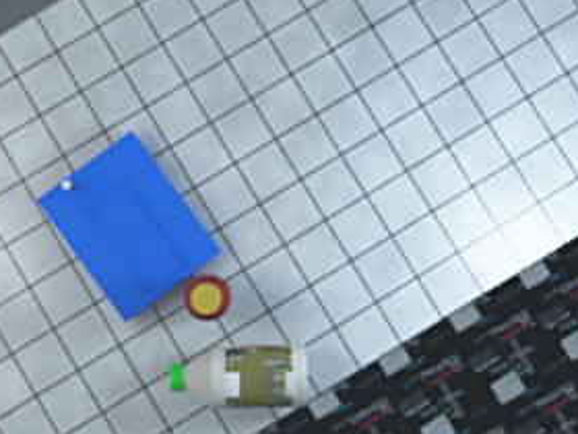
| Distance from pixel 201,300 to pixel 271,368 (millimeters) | 118 |
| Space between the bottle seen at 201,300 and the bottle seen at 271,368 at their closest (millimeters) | 30 |
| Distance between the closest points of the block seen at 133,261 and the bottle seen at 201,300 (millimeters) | 8 |
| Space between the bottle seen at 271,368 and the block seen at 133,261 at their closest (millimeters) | 67 |
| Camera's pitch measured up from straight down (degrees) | 5 |
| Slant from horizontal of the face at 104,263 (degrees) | 0 |
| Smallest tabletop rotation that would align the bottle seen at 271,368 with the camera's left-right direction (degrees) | 1 |
